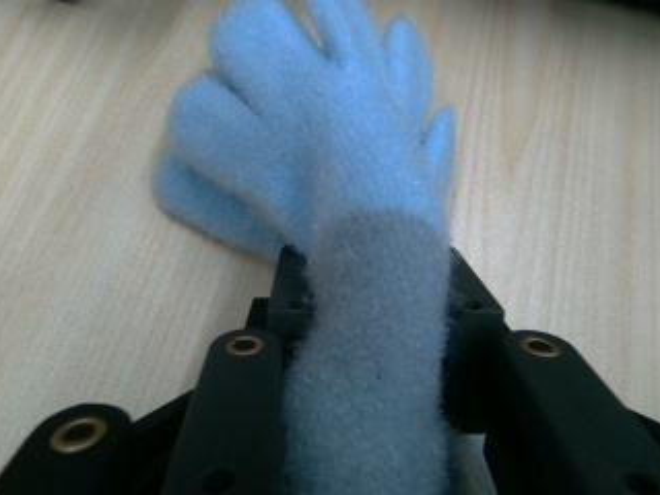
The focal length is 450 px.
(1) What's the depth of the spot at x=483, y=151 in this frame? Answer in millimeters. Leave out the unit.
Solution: 138
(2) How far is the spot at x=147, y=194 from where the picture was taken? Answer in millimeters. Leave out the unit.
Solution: 119
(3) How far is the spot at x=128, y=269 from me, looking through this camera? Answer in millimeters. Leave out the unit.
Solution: 111
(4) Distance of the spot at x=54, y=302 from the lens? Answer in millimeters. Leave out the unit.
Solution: 106
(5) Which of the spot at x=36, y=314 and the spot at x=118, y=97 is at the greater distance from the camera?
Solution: spot at x=118, y=97
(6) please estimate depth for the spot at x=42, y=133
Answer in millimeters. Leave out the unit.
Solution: 122
